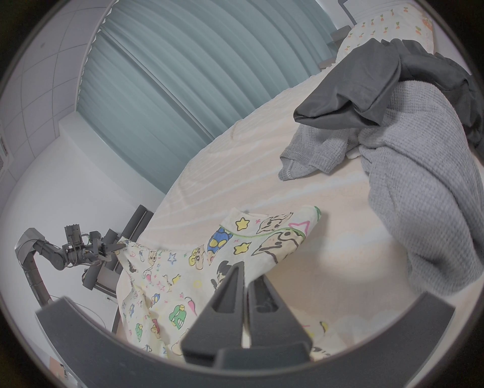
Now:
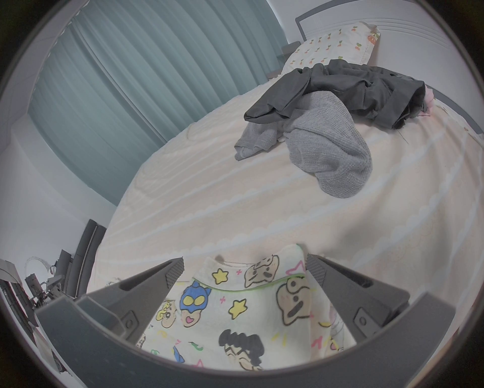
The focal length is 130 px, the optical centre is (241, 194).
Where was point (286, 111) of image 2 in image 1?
[375, 112]
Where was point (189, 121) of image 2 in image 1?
[237, 118]
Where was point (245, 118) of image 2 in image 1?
[295, 118]
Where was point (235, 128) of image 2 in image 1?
[283, 129]
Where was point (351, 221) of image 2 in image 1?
out of view
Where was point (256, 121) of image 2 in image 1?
[313, 123]
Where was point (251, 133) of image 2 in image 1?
[304, 139]
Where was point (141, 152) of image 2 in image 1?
[190, 148]
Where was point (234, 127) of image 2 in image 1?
[281, 127]
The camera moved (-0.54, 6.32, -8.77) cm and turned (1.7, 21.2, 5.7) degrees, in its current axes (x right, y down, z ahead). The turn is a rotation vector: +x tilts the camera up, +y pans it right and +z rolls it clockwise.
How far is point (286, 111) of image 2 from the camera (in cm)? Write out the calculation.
Same point in image 1: (375, 112)
Lens distortion: too large to triangulate
Depth by eye: about 18.1 cm
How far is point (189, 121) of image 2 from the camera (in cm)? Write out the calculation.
Same point in image 1: (237, 118)
Lens distortion: too large to triangulate
Depth by eye: about 123.2 cm
